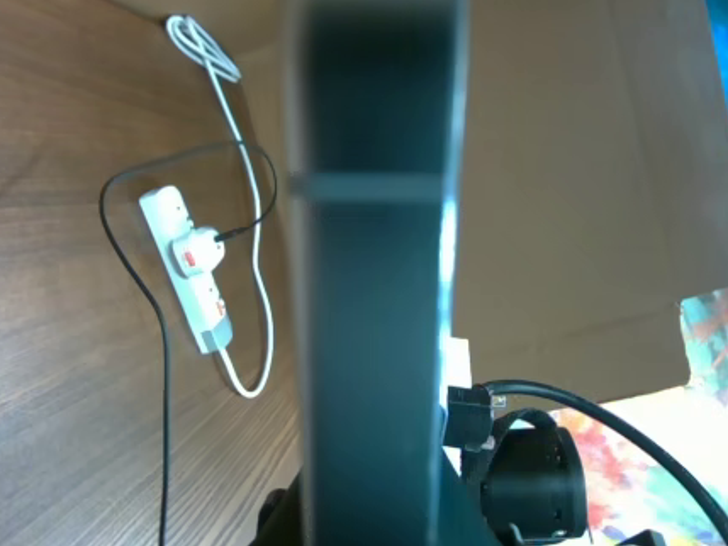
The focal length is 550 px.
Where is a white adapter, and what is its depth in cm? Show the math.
Pixel: (190, 251)
Edges: (166, 187), (228, 343)
Size in the image = sqrt((228 - 166)**2 + (343 - 187)**2) = 168 px
Real size ~ 20.5 cm
Depth = focal length * real size / size in the image = 550 * 20.5 / 168 = 67.1 cm
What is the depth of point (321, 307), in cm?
5.3
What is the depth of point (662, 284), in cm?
95.5
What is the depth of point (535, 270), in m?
0.97
